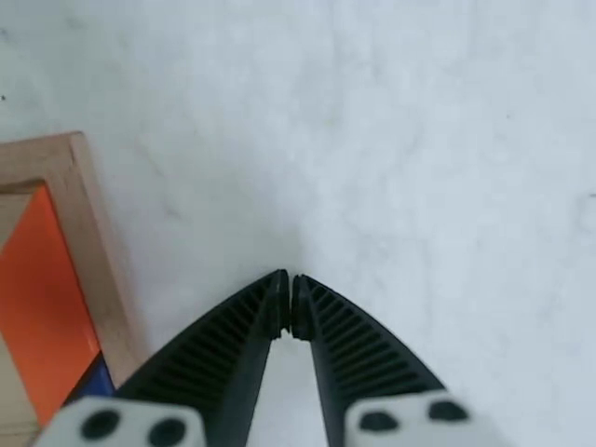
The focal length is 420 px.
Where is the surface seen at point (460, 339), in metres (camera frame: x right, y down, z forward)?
(0.047, 0.036, 0.130)

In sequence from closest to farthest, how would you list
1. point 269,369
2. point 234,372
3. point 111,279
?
1. point 234,372
2. point 111,279
3. point 269,369

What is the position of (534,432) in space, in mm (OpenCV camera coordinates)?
(76, 71, 142)

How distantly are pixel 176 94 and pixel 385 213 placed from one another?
0.063 metres

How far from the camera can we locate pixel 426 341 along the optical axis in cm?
13.0

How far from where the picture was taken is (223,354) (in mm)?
90

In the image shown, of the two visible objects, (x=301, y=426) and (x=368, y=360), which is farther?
(x=301, y=426)

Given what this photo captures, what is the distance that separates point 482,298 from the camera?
0.415 ft

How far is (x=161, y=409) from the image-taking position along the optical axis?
0.235 ft

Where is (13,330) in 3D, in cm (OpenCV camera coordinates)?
(-7.8, 2.8, 11.1)

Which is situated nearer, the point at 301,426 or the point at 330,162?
the point at 330,162

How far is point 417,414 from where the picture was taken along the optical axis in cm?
7.2

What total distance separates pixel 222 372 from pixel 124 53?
0.078 meters

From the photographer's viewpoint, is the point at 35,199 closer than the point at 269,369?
Yes

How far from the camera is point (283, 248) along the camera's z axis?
0.391 ft

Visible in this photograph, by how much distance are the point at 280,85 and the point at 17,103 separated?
0.216ft

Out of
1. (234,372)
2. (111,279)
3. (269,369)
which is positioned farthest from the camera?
(269,369)

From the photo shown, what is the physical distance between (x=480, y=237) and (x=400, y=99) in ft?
0.151

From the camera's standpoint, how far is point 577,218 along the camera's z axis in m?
0.120

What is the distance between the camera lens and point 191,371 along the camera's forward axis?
0.085m

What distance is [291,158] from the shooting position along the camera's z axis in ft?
0.366

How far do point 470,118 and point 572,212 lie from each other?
41 millimetres
